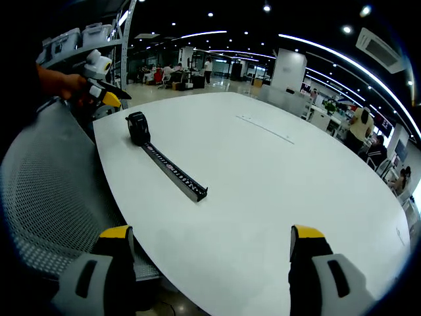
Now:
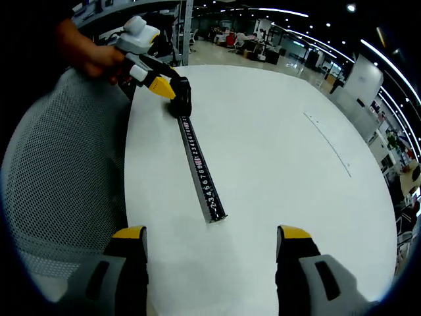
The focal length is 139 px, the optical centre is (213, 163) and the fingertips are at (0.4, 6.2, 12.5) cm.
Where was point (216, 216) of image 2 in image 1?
[200, 194]
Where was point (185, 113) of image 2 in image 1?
[146, 140]
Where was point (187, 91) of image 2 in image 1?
[144, 122]
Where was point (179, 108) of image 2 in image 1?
[141, 137]
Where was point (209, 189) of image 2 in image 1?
[186, 180]
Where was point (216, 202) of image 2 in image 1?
[195, 185]
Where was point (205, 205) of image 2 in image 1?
[188, 190]
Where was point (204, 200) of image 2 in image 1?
[186, 187]
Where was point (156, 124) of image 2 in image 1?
[126, 154]
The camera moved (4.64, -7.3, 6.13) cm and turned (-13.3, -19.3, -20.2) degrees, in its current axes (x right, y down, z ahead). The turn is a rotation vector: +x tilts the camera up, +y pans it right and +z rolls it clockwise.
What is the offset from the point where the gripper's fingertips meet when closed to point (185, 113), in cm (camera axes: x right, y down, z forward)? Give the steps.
Same point in image 1: (146, 140)
Lens distortion: too large to triangulate
Depth by eye: about 29.9 cm
Right of the camera: about -6.2 cm
Down from the camera: about -11.3 cm
From the fingertips = (right, down, depth) - fingertips = (-6.2, -11.3, 29.9) - (0.4, 6.2, 12.5) = (-6.6, -17.5, 17.4) cm
Would the fingertips close on that exact spot? no
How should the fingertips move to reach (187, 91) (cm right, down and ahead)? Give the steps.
Same point in image 1: (144, 122)
Lens distortion: too large to triangulate
Depth by eye: about 27.3 cm
Right of the camera: about -5.7 cm
Down from the camera: about -15.6 cm
From the fingertips = (right, down, depth) - fingertips = (-5.7, -15.6, 27.3) - (0.4, 6.2, 12.5) = (-6.1, -21.8, 14.8) cm
Would the fingertips close on that exact spot? no
